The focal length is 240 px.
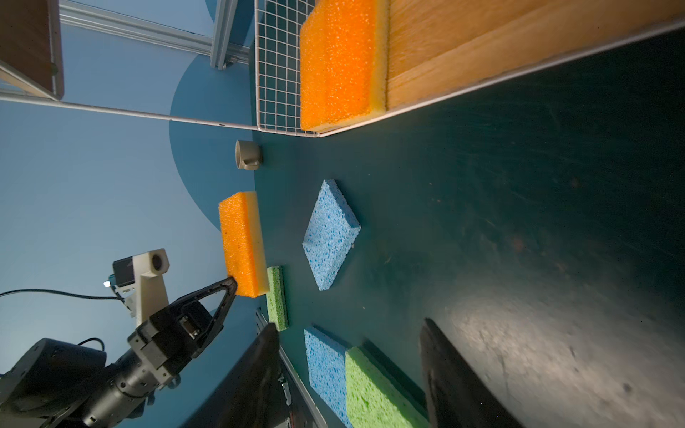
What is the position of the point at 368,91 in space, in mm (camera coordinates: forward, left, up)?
(186, -19, 75)

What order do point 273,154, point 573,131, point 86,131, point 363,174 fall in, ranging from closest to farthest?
point 573,131
point 363,174
point 273,154
point 86,131

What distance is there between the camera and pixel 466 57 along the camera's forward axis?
0.454ft

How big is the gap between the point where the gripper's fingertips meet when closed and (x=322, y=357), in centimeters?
27.6

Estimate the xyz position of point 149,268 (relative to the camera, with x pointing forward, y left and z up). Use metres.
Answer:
(0.284, 0.230, -0.081)

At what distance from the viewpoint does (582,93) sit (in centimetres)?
10.9

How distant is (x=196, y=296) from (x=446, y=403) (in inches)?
12.72

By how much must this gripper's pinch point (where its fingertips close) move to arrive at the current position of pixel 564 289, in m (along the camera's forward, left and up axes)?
(0.023, -0.108, 0.007)

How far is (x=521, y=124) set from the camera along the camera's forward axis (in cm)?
13.0

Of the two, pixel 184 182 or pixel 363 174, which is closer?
pixel 363 174

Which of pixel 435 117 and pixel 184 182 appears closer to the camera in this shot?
pixel 435 117

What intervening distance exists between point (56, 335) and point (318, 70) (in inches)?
31.10

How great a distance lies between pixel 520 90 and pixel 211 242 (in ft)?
2.459

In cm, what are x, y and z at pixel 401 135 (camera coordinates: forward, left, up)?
(20.3, -4.8, 4.7)

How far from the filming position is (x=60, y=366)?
240 millimetres

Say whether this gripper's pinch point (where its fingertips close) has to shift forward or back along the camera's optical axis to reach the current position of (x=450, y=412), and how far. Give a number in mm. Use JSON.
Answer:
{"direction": "back", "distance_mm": 34}

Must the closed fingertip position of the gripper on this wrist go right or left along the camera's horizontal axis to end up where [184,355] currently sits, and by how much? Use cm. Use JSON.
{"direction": "left", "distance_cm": 17.9}

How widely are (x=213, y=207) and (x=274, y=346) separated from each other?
688 millimetres

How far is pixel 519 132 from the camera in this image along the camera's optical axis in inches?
5.13

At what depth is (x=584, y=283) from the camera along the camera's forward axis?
0.366 ft

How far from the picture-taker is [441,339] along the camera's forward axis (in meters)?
0.080

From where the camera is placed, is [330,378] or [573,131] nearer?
[573,131]

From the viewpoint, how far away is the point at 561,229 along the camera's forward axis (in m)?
0.118

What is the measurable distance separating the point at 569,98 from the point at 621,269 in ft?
0.242

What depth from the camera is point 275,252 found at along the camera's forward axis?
20.98 inches

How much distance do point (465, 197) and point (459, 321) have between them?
0.264ft

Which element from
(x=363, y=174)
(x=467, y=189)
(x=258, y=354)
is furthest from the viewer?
(x=363, y=174)
